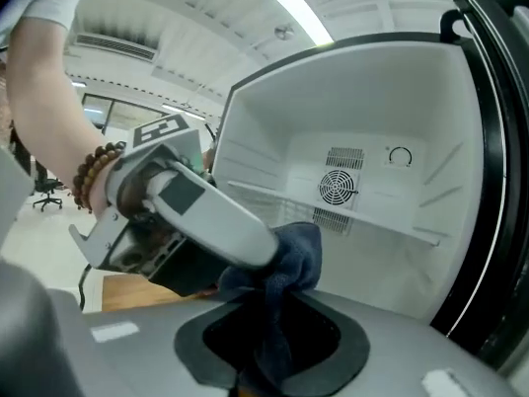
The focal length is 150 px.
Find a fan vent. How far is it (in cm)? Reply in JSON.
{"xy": [339, 190], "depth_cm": 31.5}
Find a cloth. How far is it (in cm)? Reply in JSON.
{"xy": [279, 288], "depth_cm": 9.6}
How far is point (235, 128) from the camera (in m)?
0.292
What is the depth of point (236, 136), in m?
0.299
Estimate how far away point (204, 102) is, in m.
3.002
